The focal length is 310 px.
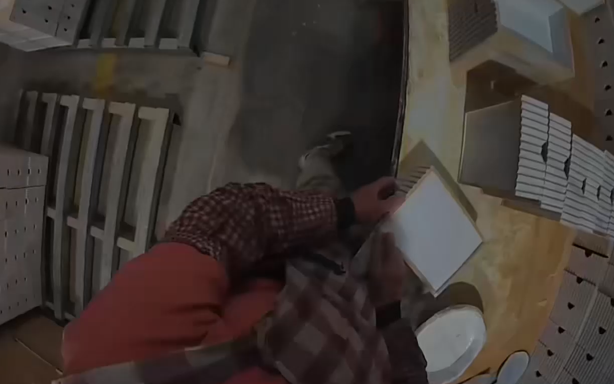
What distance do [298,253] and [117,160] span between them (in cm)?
99.3

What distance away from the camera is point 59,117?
1.031m

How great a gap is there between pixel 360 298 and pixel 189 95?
1.064 m

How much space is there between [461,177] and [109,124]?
1.316 metres

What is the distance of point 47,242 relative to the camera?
112.3cm

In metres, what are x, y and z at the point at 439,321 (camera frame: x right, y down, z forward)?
(0.271, 0.246, 0.529)

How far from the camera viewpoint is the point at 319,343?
0.765 feet

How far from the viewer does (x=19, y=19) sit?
62.3cm

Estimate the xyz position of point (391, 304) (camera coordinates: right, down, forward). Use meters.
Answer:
(0.138, 0.171, 0.446)

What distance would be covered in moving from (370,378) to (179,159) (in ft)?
3.711

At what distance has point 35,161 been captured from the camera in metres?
0.945

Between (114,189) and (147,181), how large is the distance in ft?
0.545

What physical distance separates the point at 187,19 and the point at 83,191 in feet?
2.801

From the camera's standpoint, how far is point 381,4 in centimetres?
109.1

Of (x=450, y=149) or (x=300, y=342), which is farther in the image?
(x=450, y=149)

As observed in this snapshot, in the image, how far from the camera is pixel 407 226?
47.8 cm

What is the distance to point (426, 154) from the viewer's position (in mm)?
538

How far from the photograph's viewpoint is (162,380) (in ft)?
0.434

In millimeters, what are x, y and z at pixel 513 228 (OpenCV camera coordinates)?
(453, 82, 555)
